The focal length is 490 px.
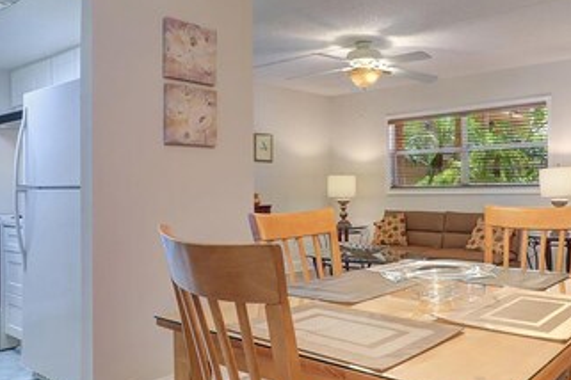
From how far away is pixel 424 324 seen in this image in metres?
1.11

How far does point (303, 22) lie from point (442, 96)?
258 centimetres

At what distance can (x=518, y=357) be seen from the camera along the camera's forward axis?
87 cm

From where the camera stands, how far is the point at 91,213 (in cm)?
237

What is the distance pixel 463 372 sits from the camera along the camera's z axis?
2.72 feet

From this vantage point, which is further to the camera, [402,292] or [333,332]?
[402,292]

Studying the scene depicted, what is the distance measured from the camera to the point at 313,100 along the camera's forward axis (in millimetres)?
6588

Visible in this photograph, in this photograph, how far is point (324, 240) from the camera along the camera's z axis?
5.19 meters

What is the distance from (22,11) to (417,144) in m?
4.26

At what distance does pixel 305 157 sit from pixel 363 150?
0.78m

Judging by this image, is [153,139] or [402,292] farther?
[153,139]

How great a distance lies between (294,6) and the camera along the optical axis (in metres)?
3.45

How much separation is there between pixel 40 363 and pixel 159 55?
5.83ft

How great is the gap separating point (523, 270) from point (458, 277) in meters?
0.33

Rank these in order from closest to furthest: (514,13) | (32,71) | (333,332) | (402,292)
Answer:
(333,332) → (402,292) → (514,13) → (32,71)

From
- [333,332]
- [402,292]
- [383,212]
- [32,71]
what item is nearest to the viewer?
[333,332]

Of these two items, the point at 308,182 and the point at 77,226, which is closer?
the point at 77,226

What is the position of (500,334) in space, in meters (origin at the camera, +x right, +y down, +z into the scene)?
(0.47, 0.31, 1.02)

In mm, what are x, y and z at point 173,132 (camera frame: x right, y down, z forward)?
(-547, -294, 2618)

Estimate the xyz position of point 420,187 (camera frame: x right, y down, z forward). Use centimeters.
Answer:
(169, -3, 592)

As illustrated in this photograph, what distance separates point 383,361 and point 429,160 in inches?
208

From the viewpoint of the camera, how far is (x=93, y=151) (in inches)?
93.5

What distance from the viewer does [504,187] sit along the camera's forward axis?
5.15 m
